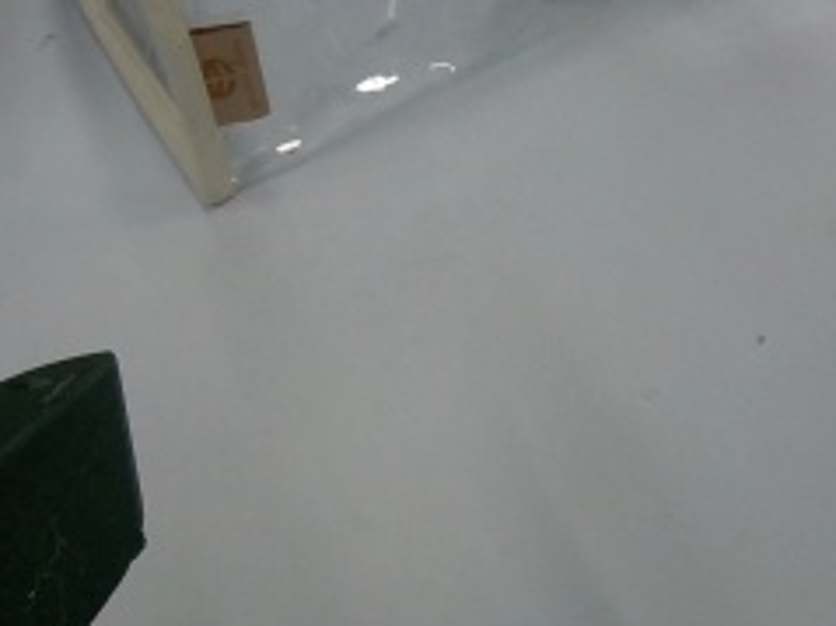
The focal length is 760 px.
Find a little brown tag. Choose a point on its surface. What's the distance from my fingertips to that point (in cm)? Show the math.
Where the fingertips would meet: at (517, 435), depth ~ 11.2 cm
Little brown tag: at (225, 71), depth ~ 22.5 cm
Forward = object depth - fingertip depth = 22.5 - 11.2 = 11.3 cm
Right of the fingertips ~ -7.8 cm
Down from the fingertips ~ -10.2 cm
Total distance = sqrt(forward**2 + right**2 + down**2) = sqrt(11.3**2 + (-7.8)**2 + (-10.2)**2) = 17.1 cm
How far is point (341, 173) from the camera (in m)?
0.259
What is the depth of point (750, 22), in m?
0.271
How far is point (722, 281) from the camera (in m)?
0.227
